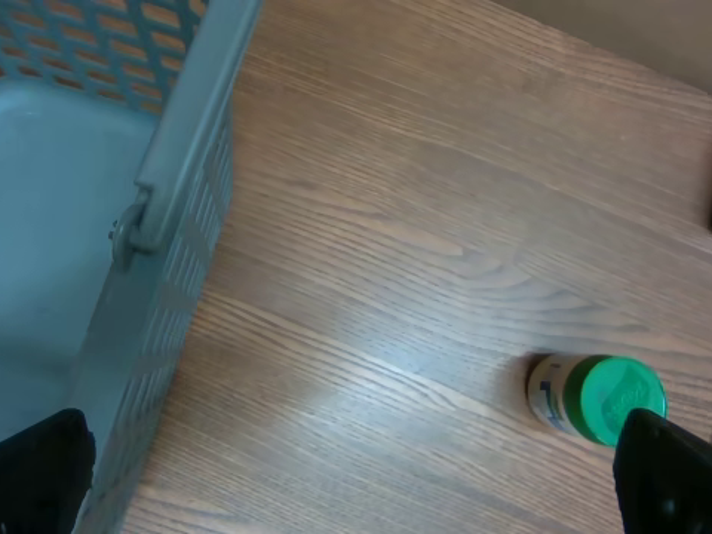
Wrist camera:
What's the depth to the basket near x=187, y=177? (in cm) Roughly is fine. About 15 centimetres.
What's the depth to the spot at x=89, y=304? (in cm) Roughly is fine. About 39 centimetres.
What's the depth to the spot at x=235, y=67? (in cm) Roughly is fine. About 16 centimetres.
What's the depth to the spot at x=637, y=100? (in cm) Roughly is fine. About 50 centimetres.
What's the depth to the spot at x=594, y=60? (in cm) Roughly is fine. About 50 centimetres.
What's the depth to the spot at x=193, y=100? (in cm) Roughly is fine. About 15 centimetres.
